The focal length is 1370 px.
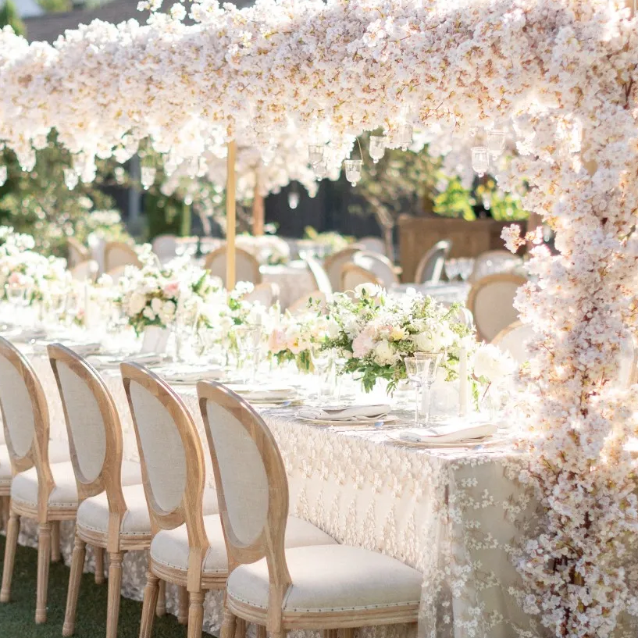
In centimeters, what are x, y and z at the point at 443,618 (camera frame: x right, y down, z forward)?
(36, 86, 388)

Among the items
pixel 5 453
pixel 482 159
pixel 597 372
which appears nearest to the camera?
pixel 597 372

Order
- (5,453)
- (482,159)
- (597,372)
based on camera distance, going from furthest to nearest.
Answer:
(5,453) → (482,159) → (597,372)

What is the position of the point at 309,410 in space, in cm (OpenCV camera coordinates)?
(-3, 31, 465)

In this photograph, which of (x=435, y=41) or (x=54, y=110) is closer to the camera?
(x=435, y=41)

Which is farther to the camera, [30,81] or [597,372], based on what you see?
[30,81]

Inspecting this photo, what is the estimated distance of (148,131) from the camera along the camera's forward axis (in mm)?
6255

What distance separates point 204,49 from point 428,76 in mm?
1395

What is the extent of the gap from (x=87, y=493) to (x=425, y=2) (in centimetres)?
210

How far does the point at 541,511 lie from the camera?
401 centimetres

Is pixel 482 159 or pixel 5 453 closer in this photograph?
pixel 482 159

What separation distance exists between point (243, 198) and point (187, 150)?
9.69 meters

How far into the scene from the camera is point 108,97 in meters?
5.93

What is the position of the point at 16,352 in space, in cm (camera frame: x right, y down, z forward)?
(-114, 13, 517)

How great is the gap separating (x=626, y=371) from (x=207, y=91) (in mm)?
2229

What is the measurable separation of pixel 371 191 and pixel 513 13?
45.4 feet

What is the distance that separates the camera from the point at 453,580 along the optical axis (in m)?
3.86

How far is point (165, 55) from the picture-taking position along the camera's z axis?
5.57 metres

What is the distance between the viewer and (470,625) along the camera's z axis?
383 cm

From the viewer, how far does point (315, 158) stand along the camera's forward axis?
208 inches

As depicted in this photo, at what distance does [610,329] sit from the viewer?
3.80 metres

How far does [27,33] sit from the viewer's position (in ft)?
99.2

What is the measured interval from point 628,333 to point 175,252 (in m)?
10.6
